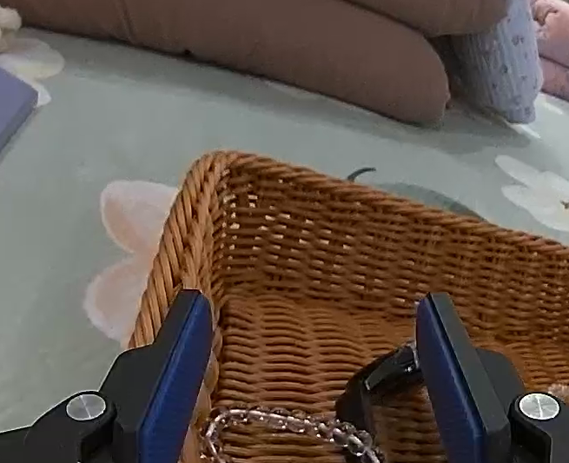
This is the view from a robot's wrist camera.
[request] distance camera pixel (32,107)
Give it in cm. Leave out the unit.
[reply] 34.6
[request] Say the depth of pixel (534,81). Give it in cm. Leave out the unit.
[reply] 65.4
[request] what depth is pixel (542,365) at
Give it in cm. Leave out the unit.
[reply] 27.8
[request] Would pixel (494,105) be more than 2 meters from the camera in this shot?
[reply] No
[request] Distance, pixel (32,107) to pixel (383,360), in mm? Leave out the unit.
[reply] 298
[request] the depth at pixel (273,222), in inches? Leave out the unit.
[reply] 10.4
